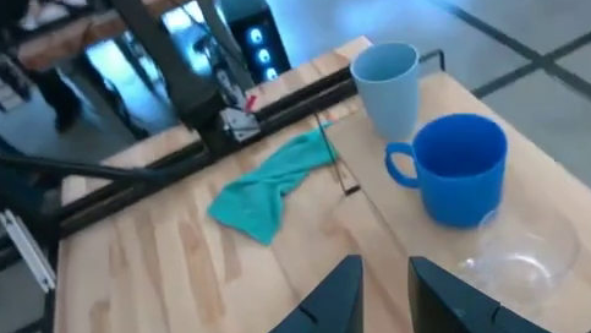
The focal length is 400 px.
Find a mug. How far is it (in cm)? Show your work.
Pixel: (458, 151)
Endpoints: (431, 122), (480, 222)
Apparent span = sqrt((480 - 431)**2 + (222 - 122)**2) = 111 px
Real span ~ 11.2 cm
Depth = focal length * real span / apparent span = 400 * 11.2 / 111 = 40.4 cm
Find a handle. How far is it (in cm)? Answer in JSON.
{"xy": [395, 148], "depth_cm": 40.5}
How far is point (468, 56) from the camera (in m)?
2.343
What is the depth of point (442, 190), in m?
0.366
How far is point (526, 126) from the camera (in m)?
1.830
